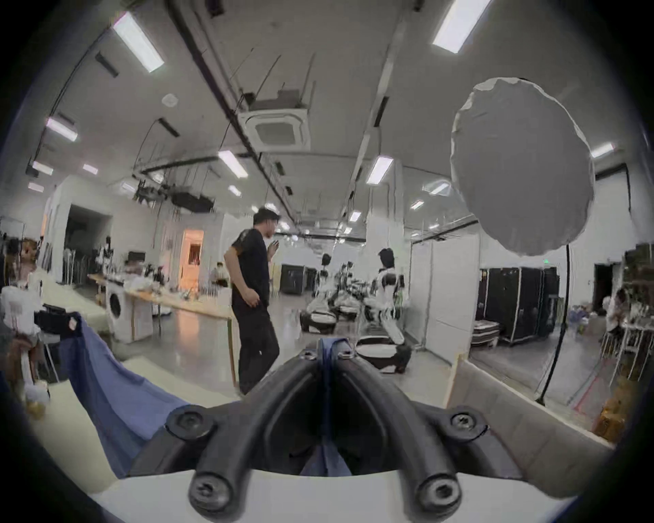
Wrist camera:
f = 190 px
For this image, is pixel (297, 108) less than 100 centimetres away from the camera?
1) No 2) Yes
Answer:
1)
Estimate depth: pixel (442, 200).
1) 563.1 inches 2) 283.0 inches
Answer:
2)
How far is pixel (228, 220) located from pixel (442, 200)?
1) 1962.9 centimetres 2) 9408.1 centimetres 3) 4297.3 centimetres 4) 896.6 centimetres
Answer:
4)
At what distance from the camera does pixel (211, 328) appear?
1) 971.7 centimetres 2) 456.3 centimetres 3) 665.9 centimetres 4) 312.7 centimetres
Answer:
4)
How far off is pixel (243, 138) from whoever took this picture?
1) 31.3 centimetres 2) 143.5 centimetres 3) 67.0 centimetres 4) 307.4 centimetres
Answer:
4)
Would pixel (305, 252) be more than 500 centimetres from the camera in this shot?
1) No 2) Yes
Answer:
2)
